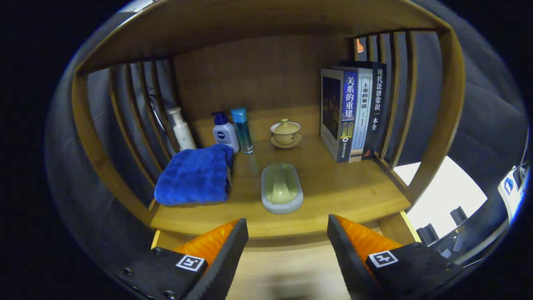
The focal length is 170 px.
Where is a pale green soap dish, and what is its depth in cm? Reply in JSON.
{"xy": [283, 188], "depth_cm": 26.0}
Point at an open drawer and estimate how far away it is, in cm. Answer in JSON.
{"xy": [287, 271], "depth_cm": 26.2}
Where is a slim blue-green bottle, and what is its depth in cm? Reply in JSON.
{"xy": [242, 130], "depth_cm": 40.6}
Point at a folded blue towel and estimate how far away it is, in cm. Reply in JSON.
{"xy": [195, 176], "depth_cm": 27.9}
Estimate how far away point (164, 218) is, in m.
0.245
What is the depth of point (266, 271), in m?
0.263
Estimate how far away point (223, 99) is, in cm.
42.1
